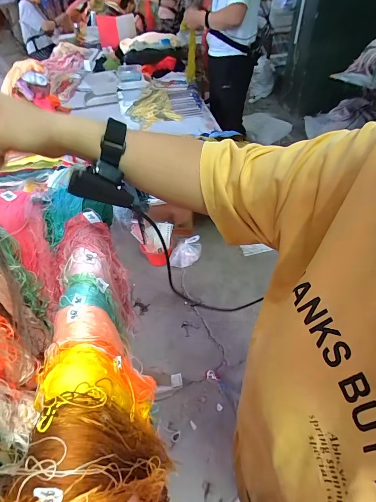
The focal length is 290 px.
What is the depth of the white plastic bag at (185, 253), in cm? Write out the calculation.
Edges: (185, 238), (185, 267)
True size: about 18.0 cm
Size in pixels = 267 - 238 = 29 px
Distance = focal length * true size / size in pixels = 290 * 18.0 / 29 = 180.0 cm
